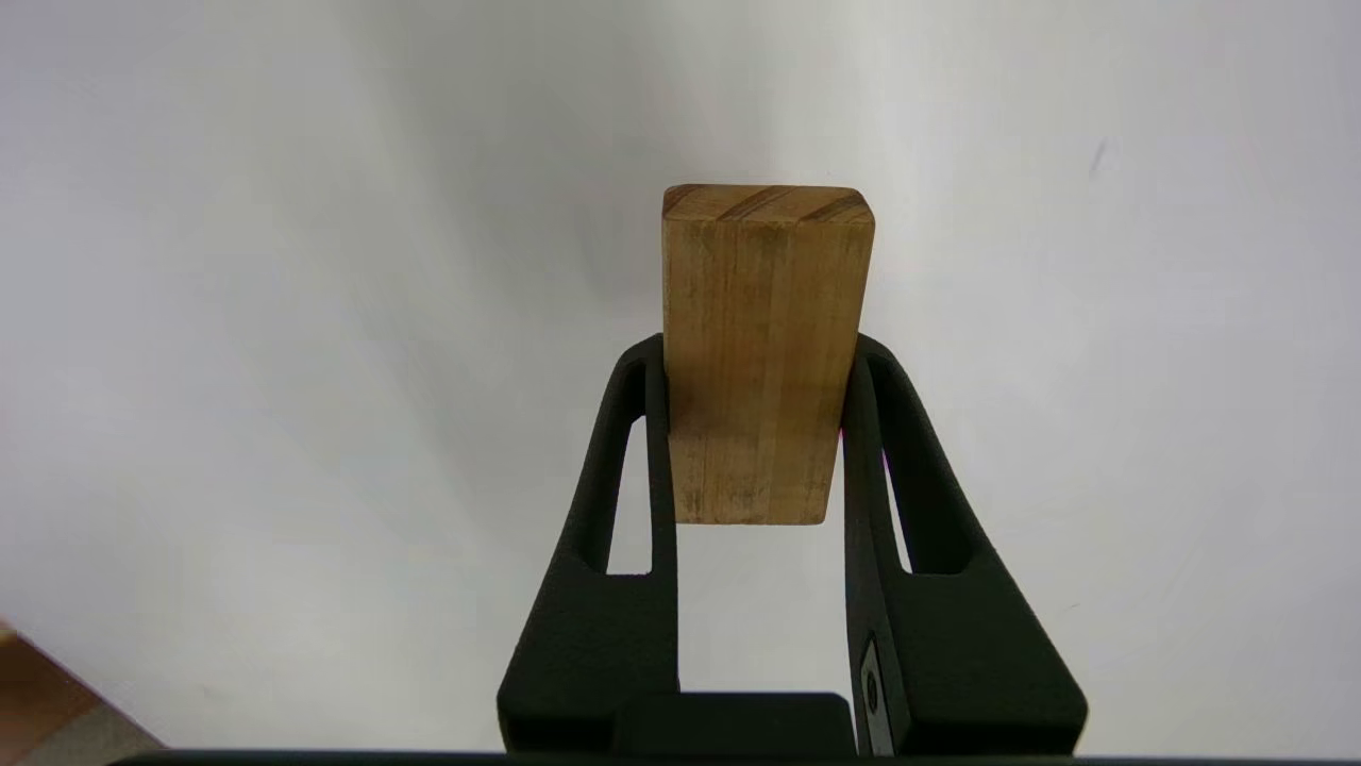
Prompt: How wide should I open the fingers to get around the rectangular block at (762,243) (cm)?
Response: 3.2 cm, roughly.

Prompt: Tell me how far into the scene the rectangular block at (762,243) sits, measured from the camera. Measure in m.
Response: Roughly 0.106 m.

